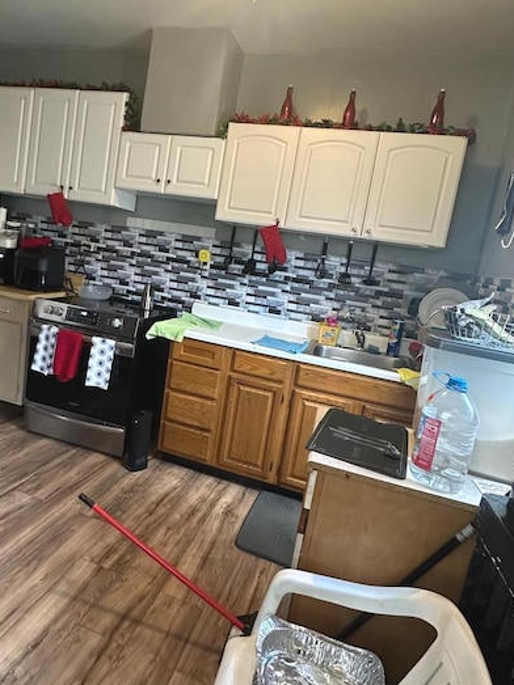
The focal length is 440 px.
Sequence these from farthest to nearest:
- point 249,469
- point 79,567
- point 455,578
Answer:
point 249,469 > point 79,567 > point 455,578

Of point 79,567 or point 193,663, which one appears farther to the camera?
point 79,567

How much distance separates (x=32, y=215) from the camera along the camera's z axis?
3.44m

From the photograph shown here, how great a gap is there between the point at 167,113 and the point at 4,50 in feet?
5.71

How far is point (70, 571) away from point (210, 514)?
791 millimetres

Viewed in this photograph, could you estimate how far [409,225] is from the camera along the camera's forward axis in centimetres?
261

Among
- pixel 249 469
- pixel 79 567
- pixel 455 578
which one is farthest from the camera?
pixel 249 469

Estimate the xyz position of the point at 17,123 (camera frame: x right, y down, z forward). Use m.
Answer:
(-1.76, -1.61, 3.01)

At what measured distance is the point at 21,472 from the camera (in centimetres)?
244

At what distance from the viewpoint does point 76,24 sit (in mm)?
2760

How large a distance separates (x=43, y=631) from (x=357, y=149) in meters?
2.73

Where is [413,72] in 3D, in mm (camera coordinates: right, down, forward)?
(962, -1699, 2790)

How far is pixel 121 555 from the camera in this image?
195cm

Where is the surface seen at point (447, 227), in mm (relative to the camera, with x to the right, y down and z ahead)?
(1048, -655, 2563)

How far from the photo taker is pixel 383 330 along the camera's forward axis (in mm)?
2990

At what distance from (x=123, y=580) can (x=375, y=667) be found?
107 centimetres

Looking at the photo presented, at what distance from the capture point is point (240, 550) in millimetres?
2172

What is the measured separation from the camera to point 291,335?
307 centimetres

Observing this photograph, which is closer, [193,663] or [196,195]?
[193,663]

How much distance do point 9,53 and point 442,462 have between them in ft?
13.7

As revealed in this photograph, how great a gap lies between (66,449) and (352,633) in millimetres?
2067

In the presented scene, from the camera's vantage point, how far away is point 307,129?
8.70 ft

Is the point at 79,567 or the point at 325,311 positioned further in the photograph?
the point at 325,311
